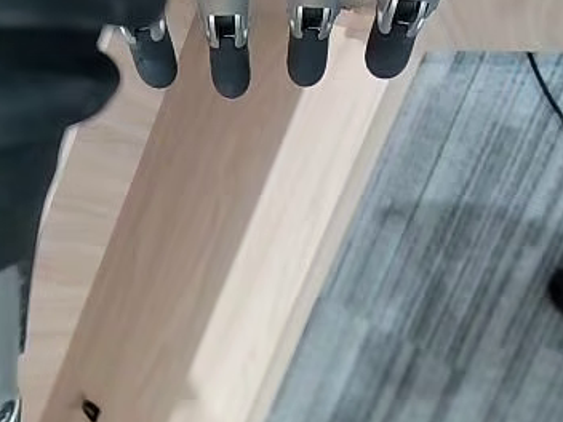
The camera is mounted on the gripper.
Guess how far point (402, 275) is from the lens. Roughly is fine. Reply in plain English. 23 inches, roughly.
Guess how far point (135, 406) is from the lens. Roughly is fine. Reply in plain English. 23 inches, roughly.
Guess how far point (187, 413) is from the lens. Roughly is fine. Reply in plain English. 22 inches, roughly.
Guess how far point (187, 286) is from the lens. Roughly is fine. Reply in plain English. 22 inches, roughly.
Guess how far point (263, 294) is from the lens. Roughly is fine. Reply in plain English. 21 inches, roughly.
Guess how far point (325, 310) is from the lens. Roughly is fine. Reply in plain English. 23 inches, roughly.
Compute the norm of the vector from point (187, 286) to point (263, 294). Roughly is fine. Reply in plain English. Just about 3 inches.
